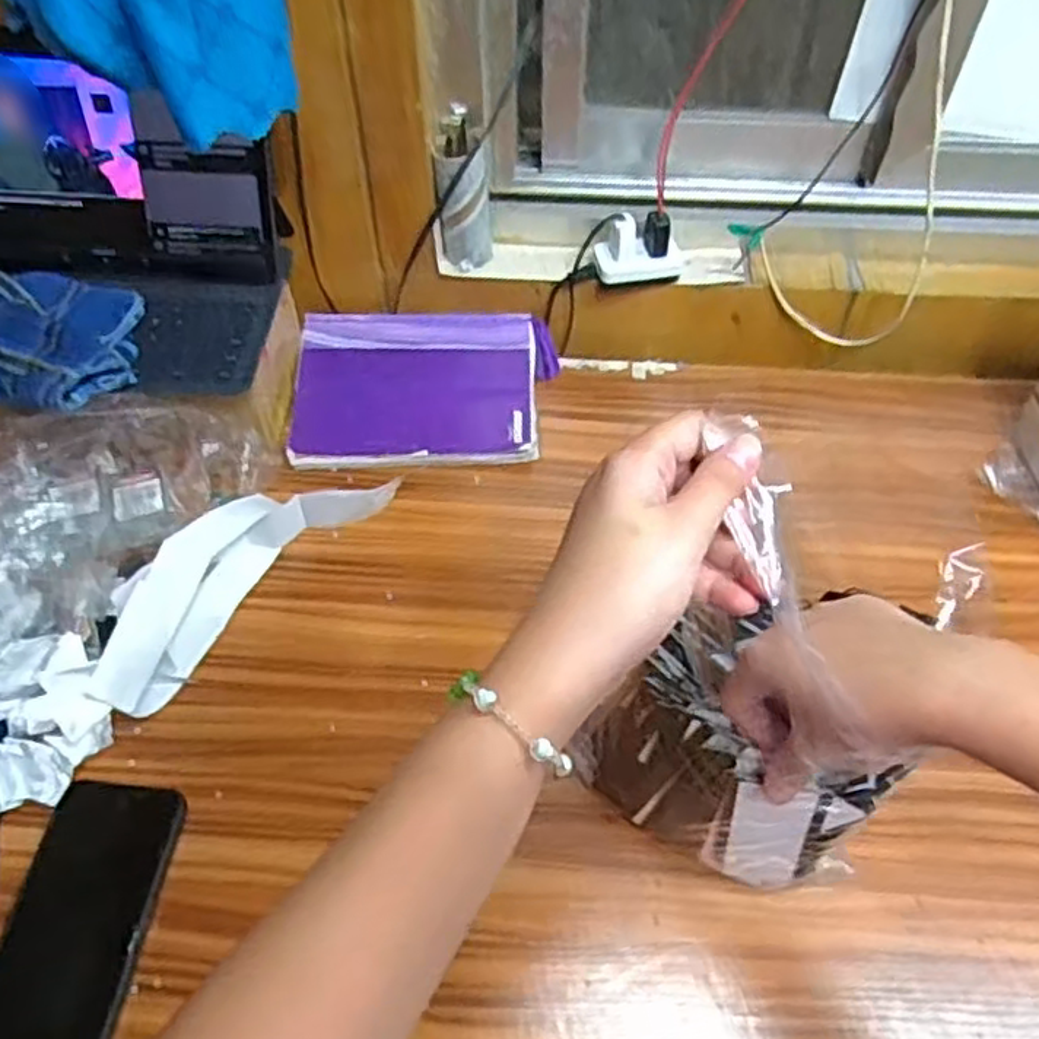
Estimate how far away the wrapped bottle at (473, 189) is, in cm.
73.3
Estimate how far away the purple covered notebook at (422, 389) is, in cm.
76.2
